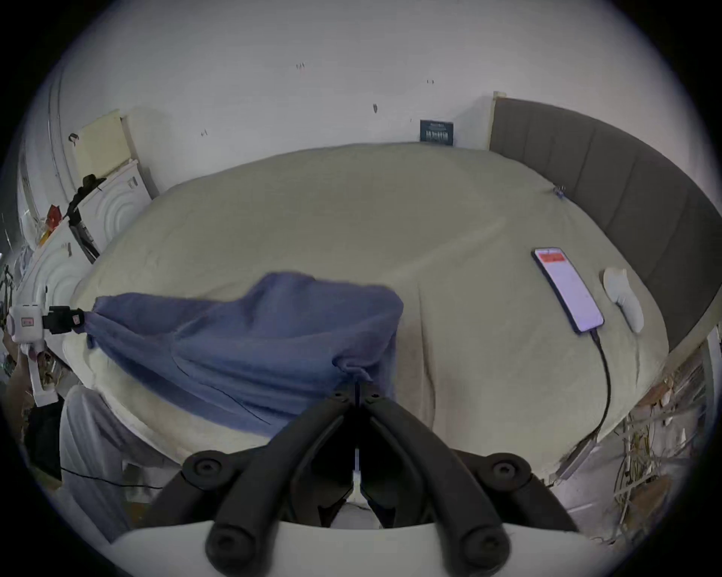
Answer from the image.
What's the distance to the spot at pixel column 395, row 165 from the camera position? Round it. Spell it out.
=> Fifty-six centimetres
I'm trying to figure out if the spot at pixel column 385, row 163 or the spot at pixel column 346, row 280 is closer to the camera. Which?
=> The spot at pixel column 346, row 280
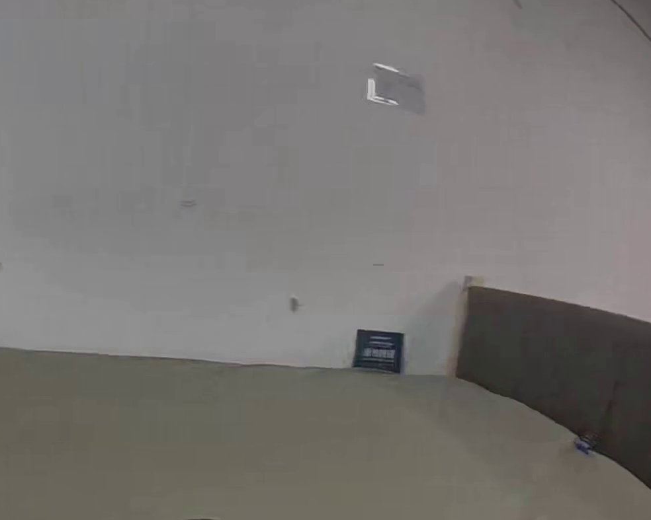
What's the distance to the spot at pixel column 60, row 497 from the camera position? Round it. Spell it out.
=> Twenty-eight centimetres
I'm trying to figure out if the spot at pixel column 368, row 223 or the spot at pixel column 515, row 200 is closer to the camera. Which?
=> The spot at pixel column 368, row 223
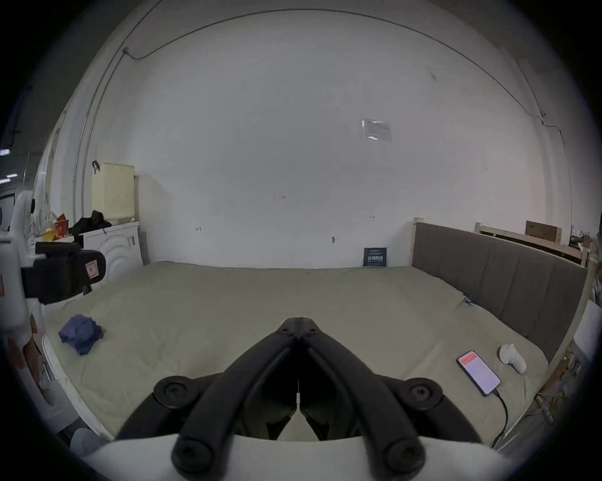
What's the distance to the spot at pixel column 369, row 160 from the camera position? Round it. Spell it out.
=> One hundred eight centimetres
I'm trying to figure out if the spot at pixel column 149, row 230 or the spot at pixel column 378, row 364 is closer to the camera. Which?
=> The spot at pixel column 378, row 364
